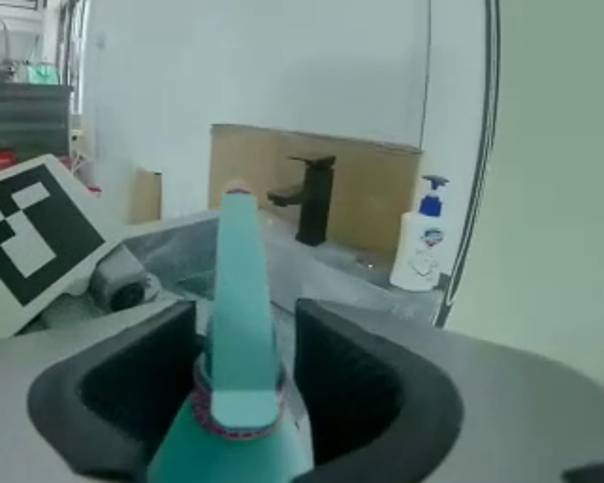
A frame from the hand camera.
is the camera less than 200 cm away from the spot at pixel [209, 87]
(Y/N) Y
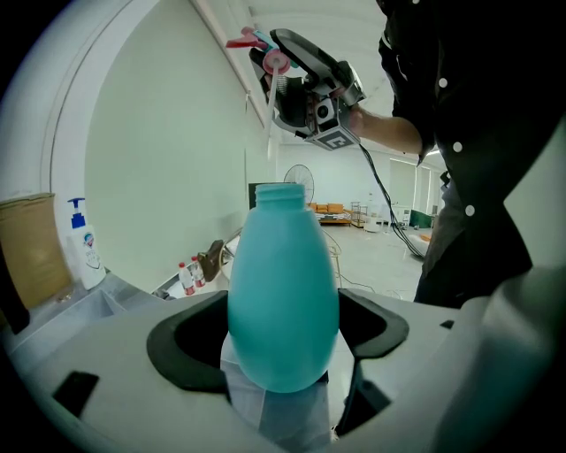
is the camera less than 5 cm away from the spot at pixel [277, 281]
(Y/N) N
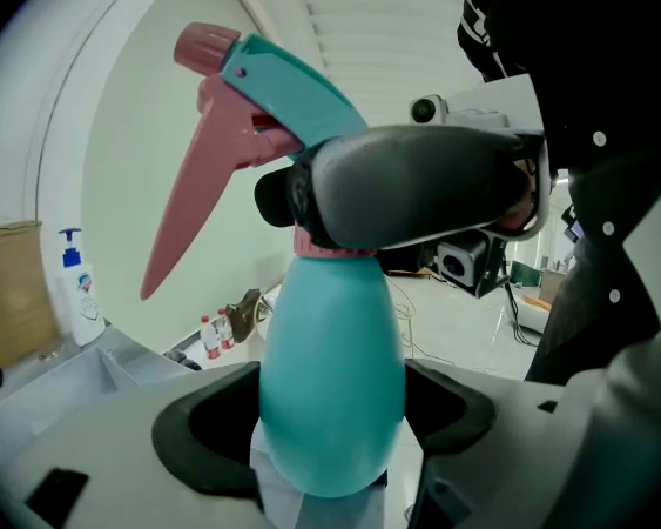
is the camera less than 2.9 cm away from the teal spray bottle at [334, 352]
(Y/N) N
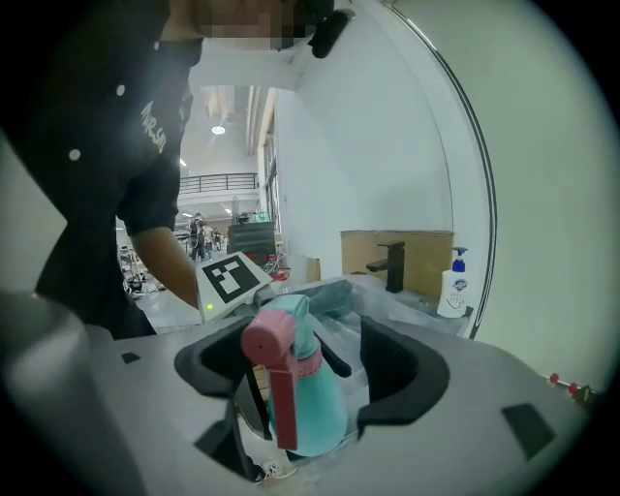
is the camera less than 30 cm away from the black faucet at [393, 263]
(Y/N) N
